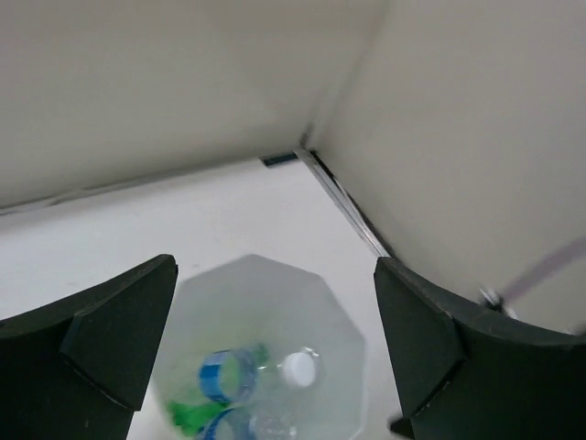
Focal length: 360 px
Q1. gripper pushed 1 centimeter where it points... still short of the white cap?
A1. yep

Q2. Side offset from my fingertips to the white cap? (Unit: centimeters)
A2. 1.8 centimeters right

